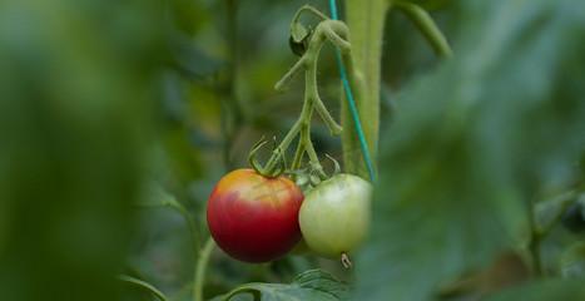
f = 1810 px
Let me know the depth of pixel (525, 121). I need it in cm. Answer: Close to 89.0 cm.
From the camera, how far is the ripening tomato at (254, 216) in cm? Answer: Looks like 118.9 cm.
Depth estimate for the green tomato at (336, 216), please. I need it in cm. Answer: 114.2 cm.
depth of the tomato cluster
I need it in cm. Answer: The depth is 119.4 cm.
